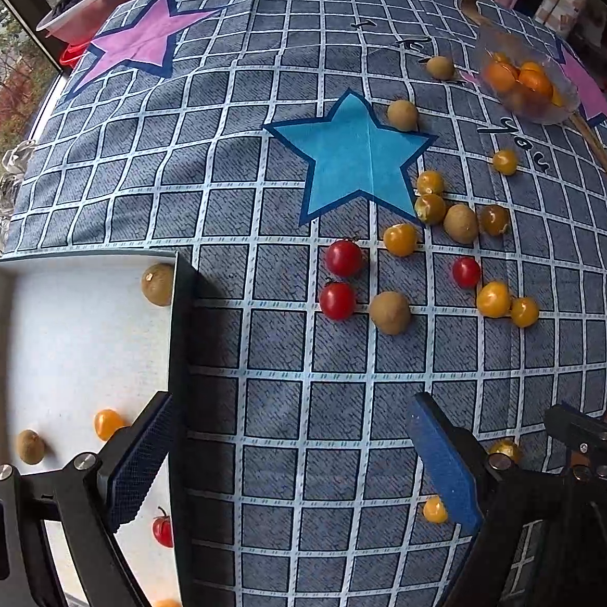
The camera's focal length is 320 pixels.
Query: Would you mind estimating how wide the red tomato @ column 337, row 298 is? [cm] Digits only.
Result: 2.1
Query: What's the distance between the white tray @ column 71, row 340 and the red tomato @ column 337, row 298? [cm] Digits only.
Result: 19.5
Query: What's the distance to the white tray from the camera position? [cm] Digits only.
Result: 19.9
